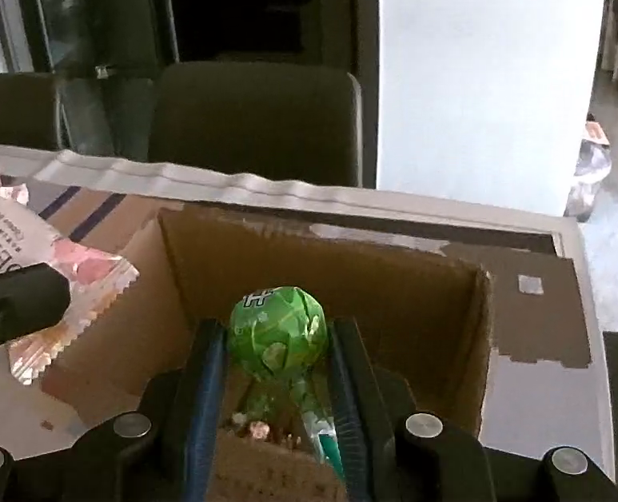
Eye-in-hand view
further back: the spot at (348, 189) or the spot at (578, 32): spot at (578, 32)
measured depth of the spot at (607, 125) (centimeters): 249
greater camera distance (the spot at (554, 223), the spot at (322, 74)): spot at (322, 74)
